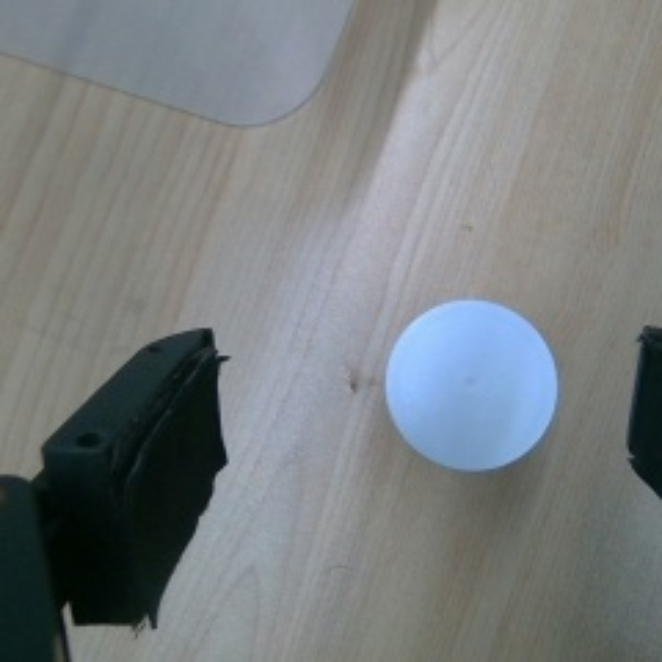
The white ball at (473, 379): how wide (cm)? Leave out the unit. 3.9
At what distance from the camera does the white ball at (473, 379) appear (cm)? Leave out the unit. 14.0
